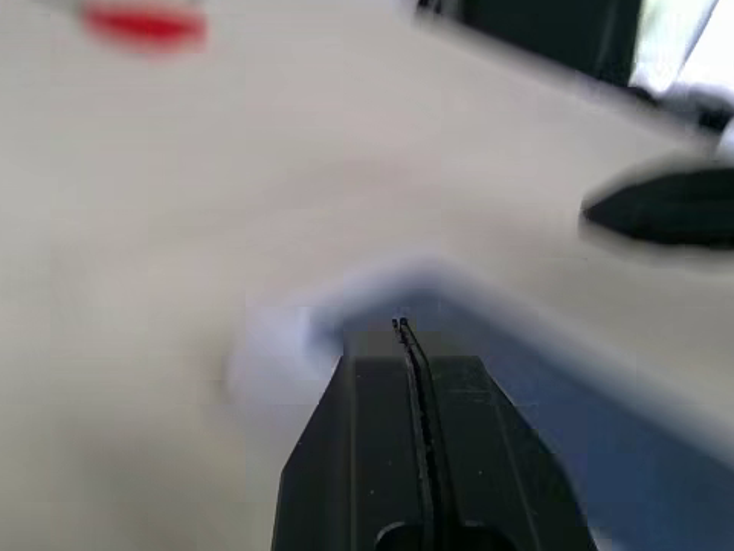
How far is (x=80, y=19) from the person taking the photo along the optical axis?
17.61 inches

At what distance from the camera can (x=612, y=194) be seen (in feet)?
0.68

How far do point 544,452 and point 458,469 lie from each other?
0.01 meters

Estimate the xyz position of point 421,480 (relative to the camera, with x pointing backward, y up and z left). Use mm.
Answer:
(-60, -21, -6)

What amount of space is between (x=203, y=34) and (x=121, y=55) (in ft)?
0.31

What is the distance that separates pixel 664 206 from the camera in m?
0.20

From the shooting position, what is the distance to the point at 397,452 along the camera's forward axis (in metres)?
0.06

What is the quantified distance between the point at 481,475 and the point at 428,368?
16 mm

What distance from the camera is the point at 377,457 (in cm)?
6.2

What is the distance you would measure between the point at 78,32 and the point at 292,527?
0.46 metres

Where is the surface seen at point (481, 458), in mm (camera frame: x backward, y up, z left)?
(-63, -19, -12)

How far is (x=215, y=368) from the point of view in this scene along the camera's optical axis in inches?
7.46

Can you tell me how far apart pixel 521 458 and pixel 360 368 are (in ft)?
0.07

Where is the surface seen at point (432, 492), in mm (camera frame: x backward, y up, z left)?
(-60, -22, -7)

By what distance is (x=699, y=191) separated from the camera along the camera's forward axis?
0.643 feet

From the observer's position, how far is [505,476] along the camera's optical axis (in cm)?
6.2

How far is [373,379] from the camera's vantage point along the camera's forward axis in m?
0.07
